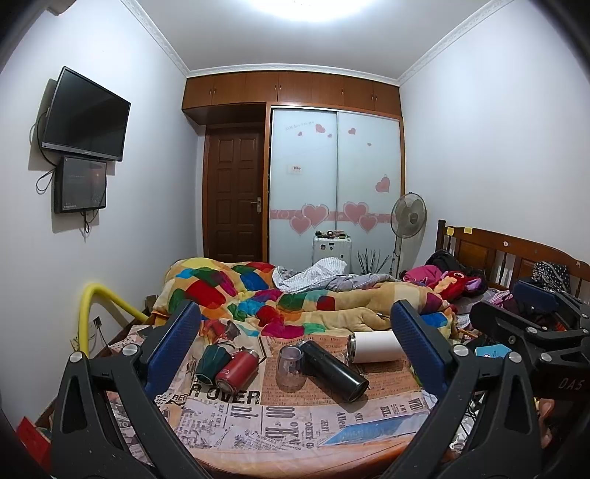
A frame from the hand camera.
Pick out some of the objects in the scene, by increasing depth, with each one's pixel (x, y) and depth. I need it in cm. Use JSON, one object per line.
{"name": "clear glass cup", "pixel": [290, 377], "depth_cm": 44.1}
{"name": "dark green mug", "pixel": [214, 357], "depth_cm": 44.8}
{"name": "black tumbler", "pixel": [319, 363], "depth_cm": 45.8}
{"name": "colorful patchwork blanket", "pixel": [244, 294], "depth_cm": 110.3}
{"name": "electric fan", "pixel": [408, 216], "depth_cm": 187.9}
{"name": "brown wooden door", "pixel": [198, 91], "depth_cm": 205.8}
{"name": "brown wooden door", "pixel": [228, 88], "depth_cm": 207.9}
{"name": "brown wooden door", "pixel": [261, 86], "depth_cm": 209.5}
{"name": "brown wooden door", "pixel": [294, 86], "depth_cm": 211.1}
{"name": "brown wooden door", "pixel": [327, 89], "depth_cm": 212.9}
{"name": "brown wooden door", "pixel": [358, 93], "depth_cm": 214.8}
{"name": "brown wooden door", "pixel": [387, 98], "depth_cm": 217.2}
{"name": "brown wooden door", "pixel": [233, 178], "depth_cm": 288.6}

